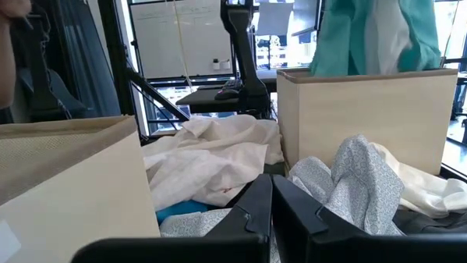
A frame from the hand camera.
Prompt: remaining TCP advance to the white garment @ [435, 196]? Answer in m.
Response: Roughly 0.242 m.

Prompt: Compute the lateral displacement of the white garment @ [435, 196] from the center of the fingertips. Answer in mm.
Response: 282 mm right.

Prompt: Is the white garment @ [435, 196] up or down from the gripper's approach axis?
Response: Down.

